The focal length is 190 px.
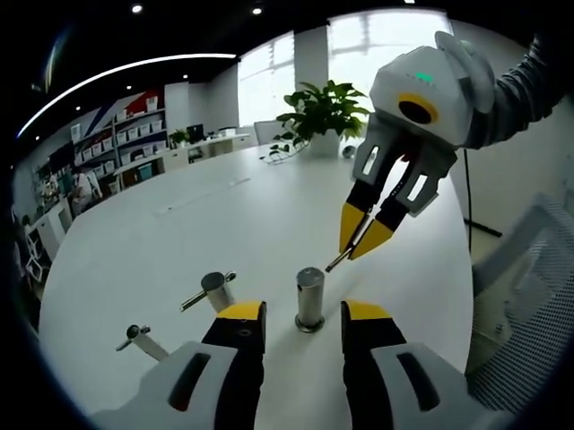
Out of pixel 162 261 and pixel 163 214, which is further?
pixel 163 214

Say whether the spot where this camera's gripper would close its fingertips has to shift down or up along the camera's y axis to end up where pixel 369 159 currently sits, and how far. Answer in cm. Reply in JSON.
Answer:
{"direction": "up", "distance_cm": 11.0}

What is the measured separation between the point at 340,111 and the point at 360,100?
6.437ft

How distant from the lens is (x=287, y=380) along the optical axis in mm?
108

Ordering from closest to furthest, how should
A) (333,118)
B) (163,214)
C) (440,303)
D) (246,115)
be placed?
1. (440,303)
2. (163,214)
3. (333,118)
4. (246,115)

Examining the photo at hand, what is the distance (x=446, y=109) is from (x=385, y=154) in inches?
2.87

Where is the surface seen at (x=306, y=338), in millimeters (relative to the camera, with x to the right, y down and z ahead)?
(6, 104, 144)

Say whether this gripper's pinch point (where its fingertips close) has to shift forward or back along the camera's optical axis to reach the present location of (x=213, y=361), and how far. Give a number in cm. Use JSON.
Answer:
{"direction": "back", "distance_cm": 6.8}

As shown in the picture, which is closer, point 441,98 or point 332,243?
point 441,98

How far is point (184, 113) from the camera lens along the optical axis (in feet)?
13.022

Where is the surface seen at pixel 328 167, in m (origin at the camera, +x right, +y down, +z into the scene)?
(0.102, -0.183, 0.643)

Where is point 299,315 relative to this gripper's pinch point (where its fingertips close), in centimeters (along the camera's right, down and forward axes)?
(-0.4, 2.4, 3.2)

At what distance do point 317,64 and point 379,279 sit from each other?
3.148 meters

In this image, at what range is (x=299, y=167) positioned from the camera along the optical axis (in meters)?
0.654

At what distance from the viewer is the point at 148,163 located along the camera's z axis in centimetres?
325.6

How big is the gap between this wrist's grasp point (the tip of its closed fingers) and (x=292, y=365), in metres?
0.060

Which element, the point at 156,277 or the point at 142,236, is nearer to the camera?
the point at 156,277

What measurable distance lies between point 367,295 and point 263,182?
0.421m

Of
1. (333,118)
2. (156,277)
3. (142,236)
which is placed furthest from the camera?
(333,118)

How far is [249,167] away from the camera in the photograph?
0.675m

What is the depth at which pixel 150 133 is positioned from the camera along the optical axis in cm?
324.9

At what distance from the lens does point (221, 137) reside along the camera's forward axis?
10.131ft

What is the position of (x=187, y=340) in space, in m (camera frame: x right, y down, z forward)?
(-0.106, 0.116, 0.130)

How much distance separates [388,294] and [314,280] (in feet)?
0.361

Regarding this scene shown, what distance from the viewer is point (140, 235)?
0.289 meters

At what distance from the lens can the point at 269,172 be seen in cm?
60.2

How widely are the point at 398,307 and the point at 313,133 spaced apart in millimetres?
716
